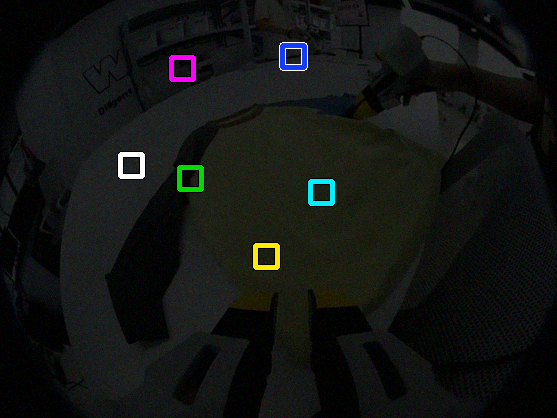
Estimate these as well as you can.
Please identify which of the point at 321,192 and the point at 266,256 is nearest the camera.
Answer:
The point at 266,256.
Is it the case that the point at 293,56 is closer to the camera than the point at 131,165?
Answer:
No.
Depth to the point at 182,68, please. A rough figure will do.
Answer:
Roughly 1278 mm.
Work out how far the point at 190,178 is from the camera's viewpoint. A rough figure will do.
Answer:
Roughly 233 mm.
